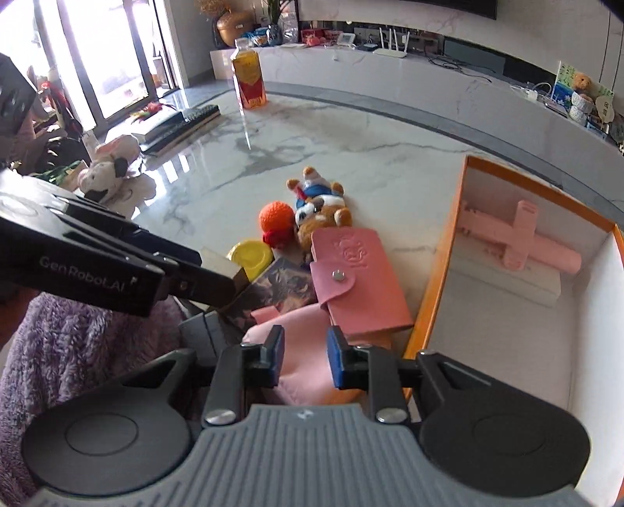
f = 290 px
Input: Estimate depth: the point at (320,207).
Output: Estimated at 302 mm.
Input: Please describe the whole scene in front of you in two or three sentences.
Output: A white marble-patterned table holds small toys, pink accessories and a bottle, with an open orange-edged box on the right. A black gripper reaches in from the bottom, and another black device is on the left. Behind the table are a bright window and a pale counter lined with assorted objects.
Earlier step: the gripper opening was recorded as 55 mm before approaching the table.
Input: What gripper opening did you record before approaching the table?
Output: The recorded gripper opening was 55 mm.
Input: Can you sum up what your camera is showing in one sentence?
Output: A gripper is held over a marble-patterned table with a cluster of small items on it, next to an open box.
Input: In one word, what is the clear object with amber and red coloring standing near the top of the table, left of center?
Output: Bottle
